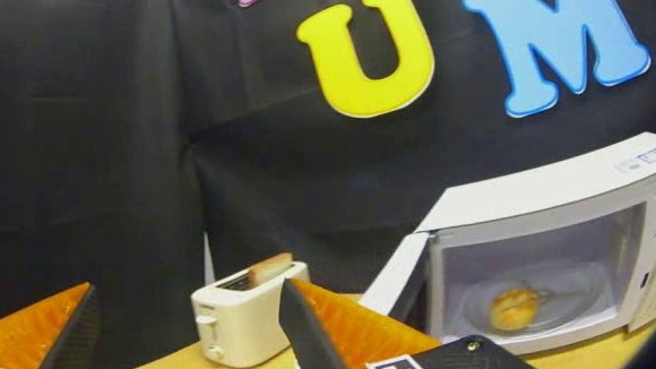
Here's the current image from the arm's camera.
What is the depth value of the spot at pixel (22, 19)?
around 61.8 centimetres
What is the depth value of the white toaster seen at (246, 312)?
around 51.2 centimetres
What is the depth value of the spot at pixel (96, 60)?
around 80.6 centimetres
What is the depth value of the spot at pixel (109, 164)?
around 80.6 centimetres
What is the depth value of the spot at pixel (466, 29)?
around 64.0 centimetres
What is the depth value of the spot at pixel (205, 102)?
around 99.4 centimetres
